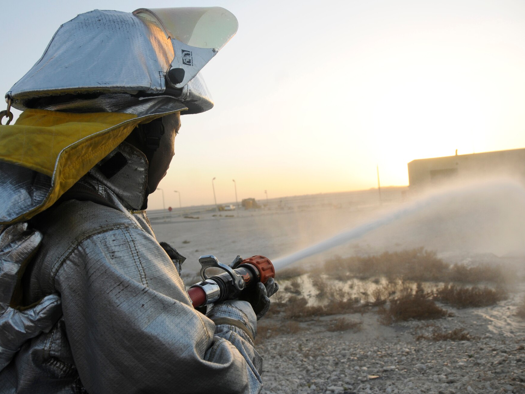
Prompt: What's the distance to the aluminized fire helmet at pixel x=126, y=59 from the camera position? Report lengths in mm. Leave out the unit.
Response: 642

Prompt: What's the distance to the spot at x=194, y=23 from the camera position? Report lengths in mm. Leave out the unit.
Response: 747

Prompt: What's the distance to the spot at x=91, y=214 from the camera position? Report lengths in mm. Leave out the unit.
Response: 578

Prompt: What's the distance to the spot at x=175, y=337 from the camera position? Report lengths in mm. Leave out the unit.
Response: 537

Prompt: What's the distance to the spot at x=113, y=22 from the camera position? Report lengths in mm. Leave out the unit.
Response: 680

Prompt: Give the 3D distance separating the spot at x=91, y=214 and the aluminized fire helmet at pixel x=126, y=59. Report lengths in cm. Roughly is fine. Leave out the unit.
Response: 25

